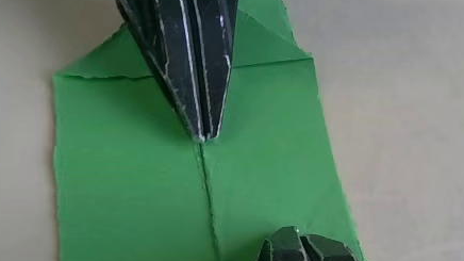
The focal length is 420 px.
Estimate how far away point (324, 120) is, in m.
0.12
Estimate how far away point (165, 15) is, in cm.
10.1
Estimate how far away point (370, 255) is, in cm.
10.9
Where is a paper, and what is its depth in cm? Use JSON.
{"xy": [168, 217], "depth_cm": 10.3}
